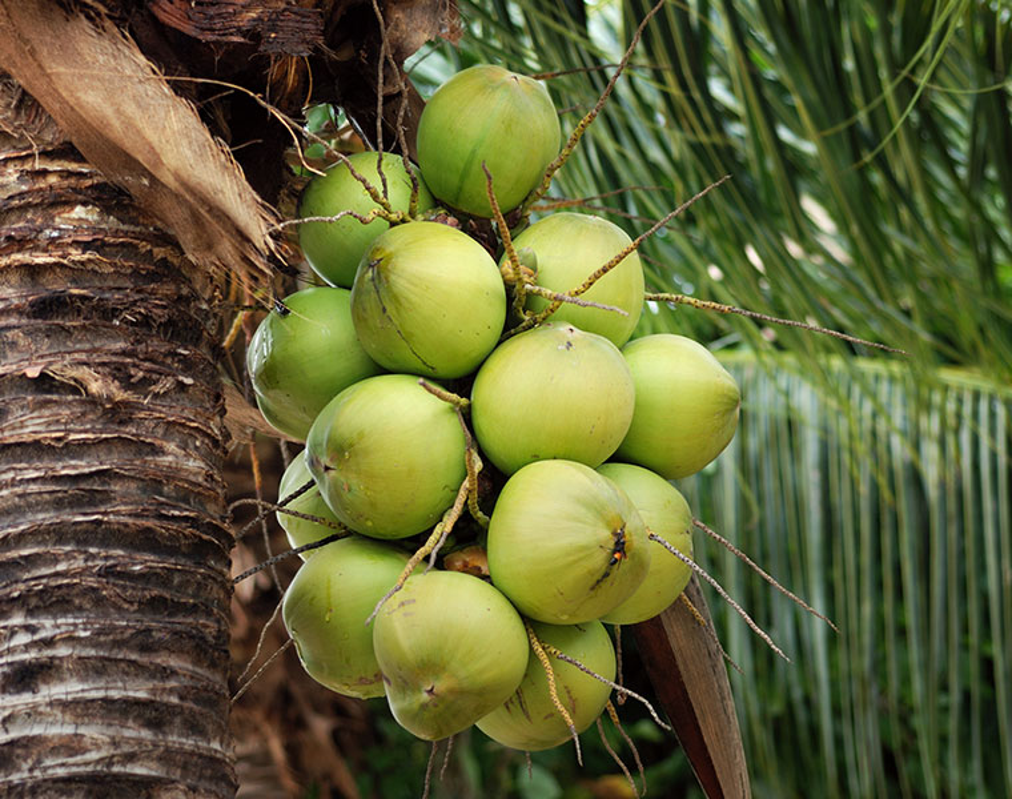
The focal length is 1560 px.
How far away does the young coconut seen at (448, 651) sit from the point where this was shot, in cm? ~180.4 centimeters.
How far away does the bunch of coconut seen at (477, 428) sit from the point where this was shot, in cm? ~193.3 centimeters.
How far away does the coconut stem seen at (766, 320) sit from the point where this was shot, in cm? ~209.0 centimeters.
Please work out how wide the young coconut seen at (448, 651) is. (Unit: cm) ~18.2 centimeters.
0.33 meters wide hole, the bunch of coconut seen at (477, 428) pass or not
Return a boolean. False
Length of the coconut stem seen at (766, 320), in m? ~0.355 meters.
